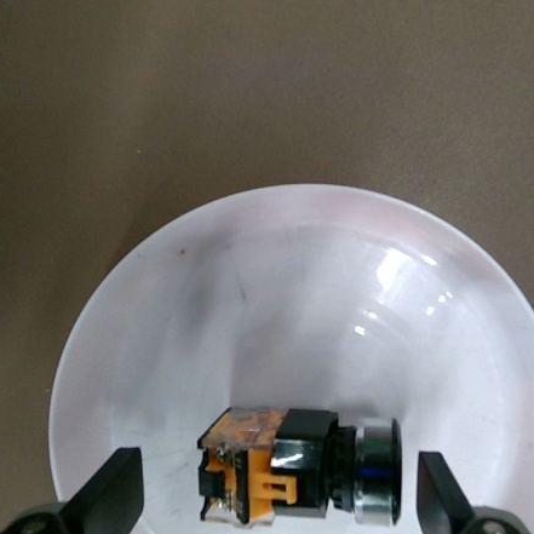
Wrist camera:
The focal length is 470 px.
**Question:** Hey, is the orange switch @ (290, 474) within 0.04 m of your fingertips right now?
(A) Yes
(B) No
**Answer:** A

